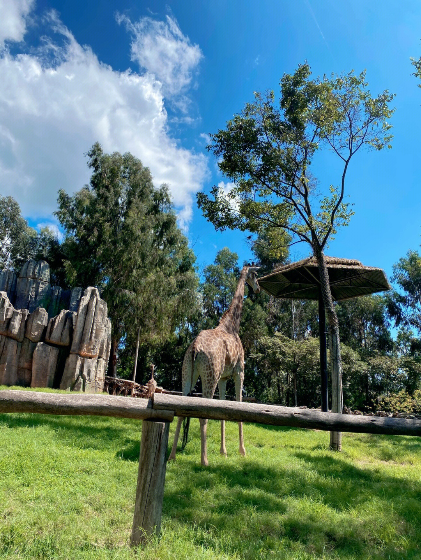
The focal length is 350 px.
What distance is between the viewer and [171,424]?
9.29 meters

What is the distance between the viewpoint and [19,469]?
4.65 metres

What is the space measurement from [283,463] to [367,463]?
6.84ft

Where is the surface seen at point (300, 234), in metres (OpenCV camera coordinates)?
(2.52, -1.27, 9.75)

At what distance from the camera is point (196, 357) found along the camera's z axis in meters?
6.35

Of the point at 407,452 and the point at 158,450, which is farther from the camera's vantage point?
the point at 407,452

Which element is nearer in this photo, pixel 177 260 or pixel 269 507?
pixel 269 507

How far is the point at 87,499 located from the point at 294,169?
8.92 m

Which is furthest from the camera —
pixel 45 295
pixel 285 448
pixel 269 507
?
pixel 45 295

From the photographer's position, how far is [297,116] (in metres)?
9.54

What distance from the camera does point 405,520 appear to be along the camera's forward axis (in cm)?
392

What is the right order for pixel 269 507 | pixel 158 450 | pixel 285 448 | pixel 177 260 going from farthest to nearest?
1. pixel 177 260
2. pixel 285 448
3. pixel 269 507
4. pixel 158 450

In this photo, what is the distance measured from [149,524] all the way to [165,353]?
89.8ft

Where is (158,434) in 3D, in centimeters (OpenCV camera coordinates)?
(-48, 144, 325)

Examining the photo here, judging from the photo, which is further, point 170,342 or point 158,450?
point 170,342

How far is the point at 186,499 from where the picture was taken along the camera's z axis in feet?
13.7

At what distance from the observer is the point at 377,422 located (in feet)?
12.1

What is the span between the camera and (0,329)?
14.8 metres

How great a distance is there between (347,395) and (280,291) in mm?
14656

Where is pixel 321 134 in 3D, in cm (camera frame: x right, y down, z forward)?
(303, -399, 954)

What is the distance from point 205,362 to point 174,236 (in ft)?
63.7

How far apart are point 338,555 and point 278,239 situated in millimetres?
8951

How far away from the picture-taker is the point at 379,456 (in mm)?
7938
